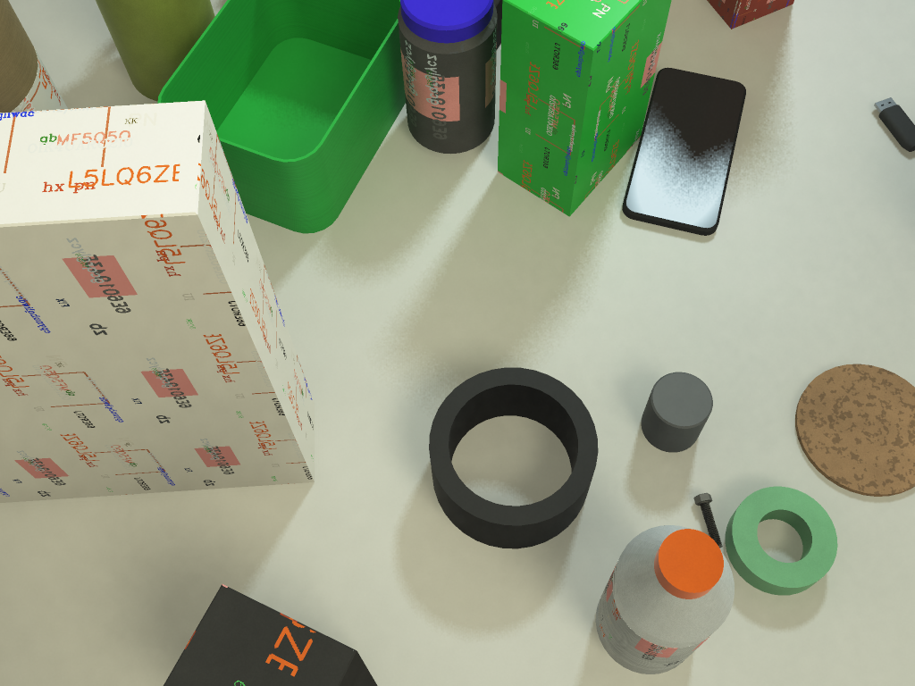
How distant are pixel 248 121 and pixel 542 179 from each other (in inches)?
9.06

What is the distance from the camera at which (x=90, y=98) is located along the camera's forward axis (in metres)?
0.774

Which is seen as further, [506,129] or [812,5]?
[812,5]

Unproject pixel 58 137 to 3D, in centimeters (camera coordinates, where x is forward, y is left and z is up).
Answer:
(38.2, 15.2, 7.9)

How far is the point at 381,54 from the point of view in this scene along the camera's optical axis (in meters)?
0.685

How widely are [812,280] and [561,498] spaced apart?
25.6 centimetres

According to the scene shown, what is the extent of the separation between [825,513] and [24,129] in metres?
0.474

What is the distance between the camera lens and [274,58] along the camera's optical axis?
78.5 centimetres

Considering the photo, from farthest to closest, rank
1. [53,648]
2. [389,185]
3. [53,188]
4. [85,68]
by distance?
1. [85,68]
2. [389,185]
3. [53,648]
4. [53,188]

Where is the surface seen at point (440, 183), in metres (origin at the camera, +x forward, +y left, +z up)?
(0.732, 0.013, 0.116)

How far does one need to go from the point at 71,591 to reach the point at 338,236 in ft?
0.954

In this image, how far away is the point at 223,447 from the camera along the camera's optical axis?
0.568 m

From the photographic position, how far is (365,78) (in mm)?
673

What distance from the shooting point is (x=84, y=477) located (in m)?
0.595

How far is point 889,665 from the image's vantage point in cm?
57.3

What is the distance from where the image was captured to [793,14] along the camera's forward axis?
2.626 ft

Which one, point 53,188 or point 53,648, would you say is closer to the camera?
point 53,188

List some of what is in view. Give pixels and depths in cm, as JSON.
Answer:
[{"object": "bolt", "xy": [708, 516], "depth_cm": 60.8}]
